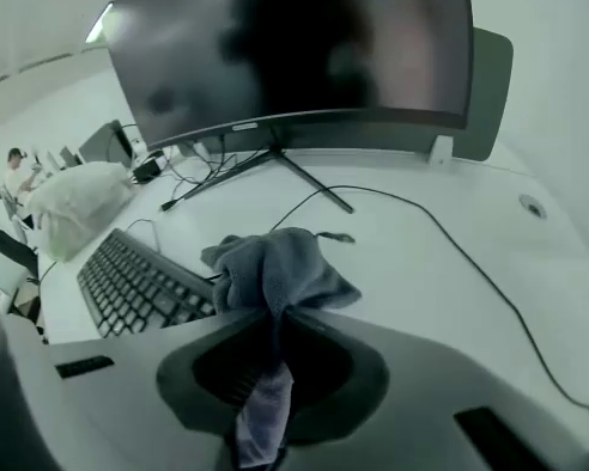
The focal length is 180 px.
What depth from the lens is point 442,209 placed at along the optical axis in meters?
0.218

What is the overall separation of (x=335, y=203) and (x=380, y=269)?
0.113 metres

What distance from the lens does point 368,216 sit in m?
0.233

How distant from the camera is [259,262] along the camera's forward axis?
10.9 centimetres

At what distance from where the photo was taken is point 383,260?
19.1 centimetres

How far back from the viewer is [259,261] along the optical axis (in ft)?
0.357

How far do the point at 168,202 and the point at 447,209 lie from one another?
488 millimetres

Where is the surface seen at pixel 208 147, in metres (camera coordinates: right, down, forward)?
(-0.239, -0.244, 0.438)

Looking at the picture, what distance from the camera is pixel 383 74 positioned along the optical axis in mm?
147

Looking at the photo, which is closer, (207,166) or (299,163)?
(299,163)

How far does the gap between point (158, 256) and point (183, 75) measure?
0.934ft

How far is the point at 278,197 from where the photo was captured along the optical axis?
284 millimetres

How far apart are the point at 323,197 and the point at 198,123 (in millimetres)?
255

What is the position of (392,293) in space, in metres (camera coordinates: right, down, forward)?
(0.096, 0.058, 0.168)

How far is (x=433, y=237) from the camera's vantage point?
0.642ft

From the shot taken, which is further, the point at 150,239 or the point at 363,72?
the point at 150,239

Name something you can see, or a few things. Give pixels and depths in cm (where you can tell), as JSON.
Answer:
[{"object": "cloth", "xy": [284, 268], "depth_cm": 10.8}, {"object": "thin black cable", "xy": [493, 281]}, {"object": "large curved monitor", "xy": [293, 17]}, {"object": "keyboard", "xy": [133, 287], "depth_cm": 17.9}]

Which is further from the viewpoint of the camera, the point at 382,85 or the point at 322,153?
the point at 322,153
